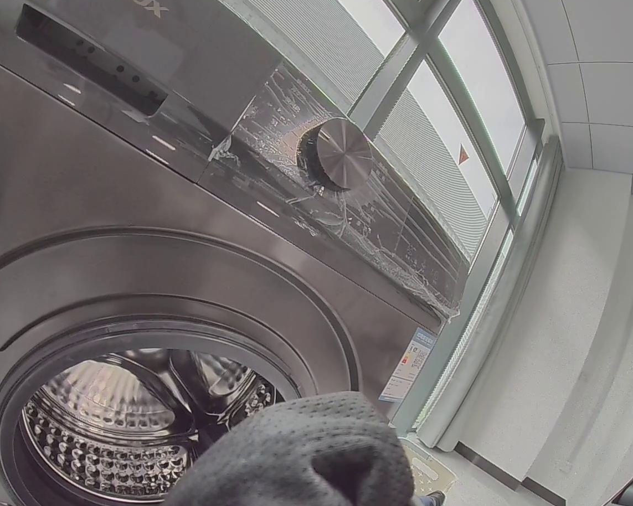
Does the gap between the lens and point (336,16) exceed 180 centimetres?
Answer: nope
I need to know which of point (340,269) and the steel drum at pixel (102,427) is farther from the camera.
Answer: the steel drum at pixel (102,427)
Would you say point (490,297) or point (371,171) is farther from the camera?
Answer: point (490,297)
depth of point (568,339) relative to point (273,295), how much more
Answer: 141.0 centimetres
